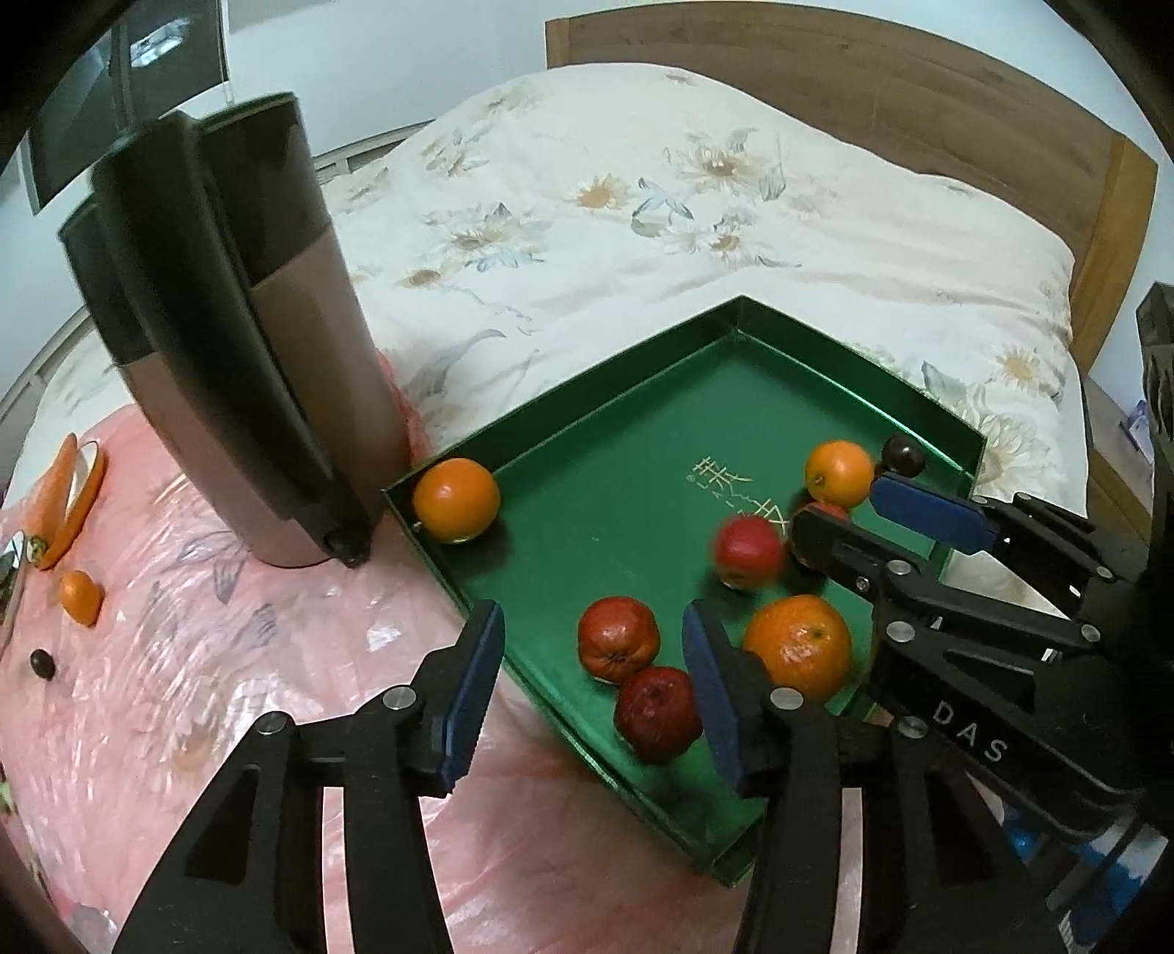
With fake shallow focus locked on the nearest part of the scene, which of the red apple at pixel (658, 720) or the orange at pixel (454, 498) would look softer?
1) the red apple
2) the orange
2
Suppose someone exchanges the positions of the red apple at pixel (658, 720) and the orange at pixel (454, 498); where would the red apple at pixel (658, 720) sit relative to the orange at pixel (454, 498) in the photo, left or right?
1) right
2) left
2
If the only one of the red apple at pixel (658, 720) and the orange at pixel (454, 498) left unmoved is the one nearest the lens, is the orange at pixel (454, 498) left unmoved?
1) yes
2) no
2
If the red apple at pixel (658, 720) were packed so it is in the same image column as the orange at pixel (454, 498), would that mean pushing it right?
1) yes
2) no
2
